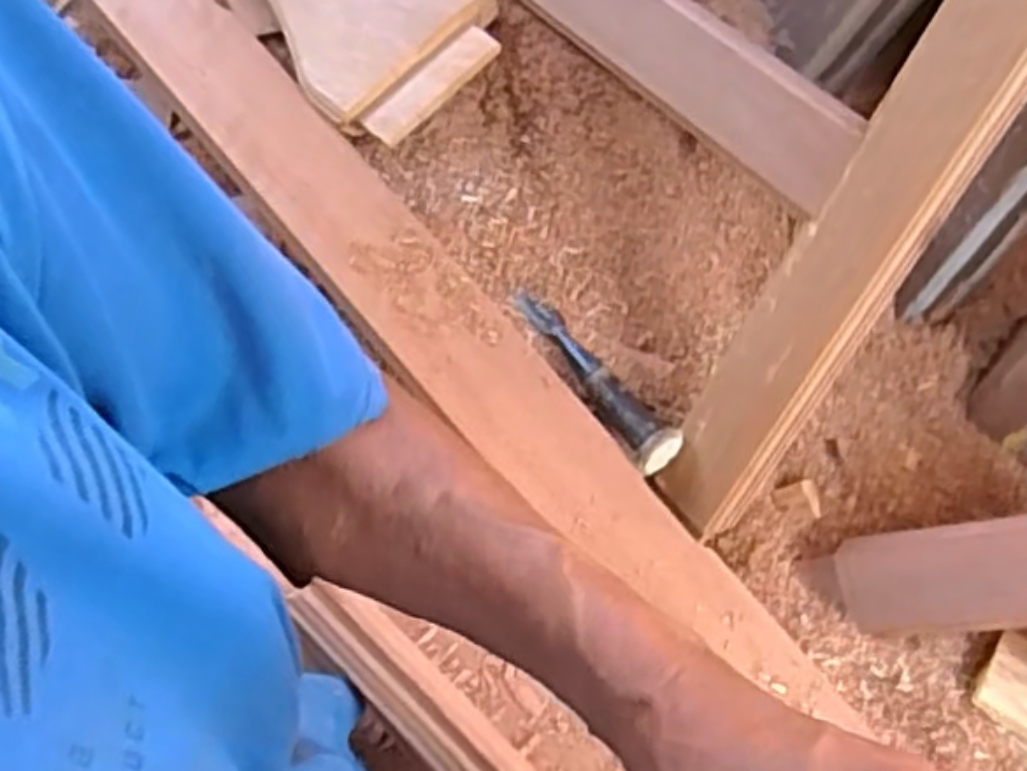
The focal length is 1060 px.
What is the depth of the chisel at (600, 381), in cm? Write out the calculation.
Edge pixels: (524, 291), (668, 465)
Actual size ≈ 20.5 cm
Apparent size = sqrt((668 - 524)^2 + (465 - 291)^2) = 226 px
Distance from the camera = focal length * actual size / apparent size = 1060 * 20.5 / 226 = 96.2 cm
